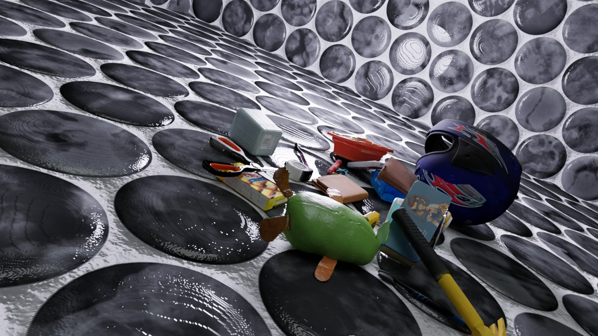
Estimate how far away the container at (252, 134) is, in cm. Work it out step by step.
Edge pixels: (232, 121), (278, 142)
Actual size ≈ 13.5 cm
Size in the image = √((278 - 232)² + (142 - 121)²) = 51 px
Focal length ≈ 430 px
Distance from the camera = focal length × actual size / size in the image = 430 × 13.5 / 51 = 113.8 cm
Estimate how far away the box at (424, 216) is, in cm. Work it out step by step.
Edge pixels: (431, 186), (393, 258)
Actual size ≈ 16.9 cm
Size in the image = √((431 - 393)² + (258 - 186)²) = 81 px
Distance from the camera = focal length × actual size / size in the image = 430 × 16.9 / 81 = 89.7 cm
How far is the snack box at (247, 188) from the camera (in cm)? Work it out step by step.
Edge pixels: (217, 177), (286, 201)
Actual size ≈ 15.4 cm
Size in the image = √((286 - 217)² + (201 - 177)²) = 73 px
Distance from the camera = focal length × actual size / size in the image = 430 × 15.4 / 73 = 90.7 cm
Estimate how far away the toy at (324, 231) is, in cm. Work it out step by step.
Edge pixels: (273, 177), (388, 234)
Actual size ≈ 23.4 cm
Size in the image = √((388 - 273)² + (234 - 177)²) = 128 px
Distance from the camera = focal length × actual size / size in the image = 430 × 23.4 / 128 = 78.6 cm
